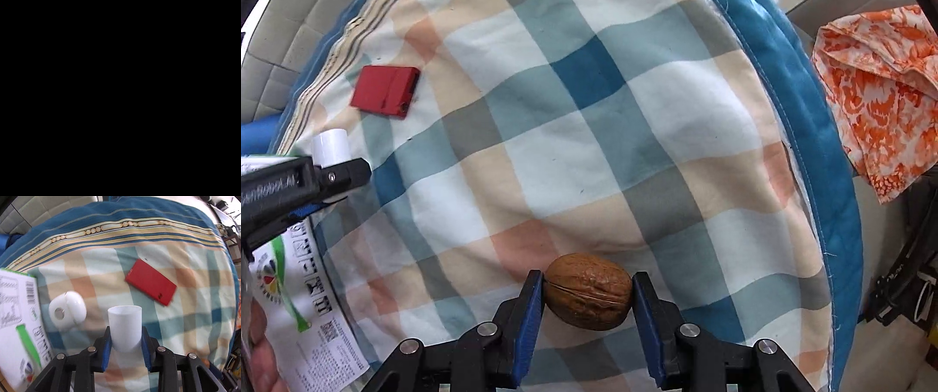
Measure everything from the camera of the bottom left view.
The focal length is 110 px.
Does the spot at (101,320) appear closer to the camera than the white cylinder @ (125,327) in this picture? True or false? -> False
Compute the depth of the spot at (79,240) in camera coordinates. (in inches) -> 4.9 inches
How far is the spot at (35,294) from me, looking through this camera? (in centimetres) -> 11.9 centimetres
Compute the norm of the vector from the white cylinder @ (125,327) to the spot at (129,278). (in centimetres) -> 6.4 centimetres
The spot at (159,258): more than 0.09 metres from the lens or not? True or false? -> True
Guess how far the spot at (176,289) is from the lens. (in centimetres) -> 13.3 centimetres
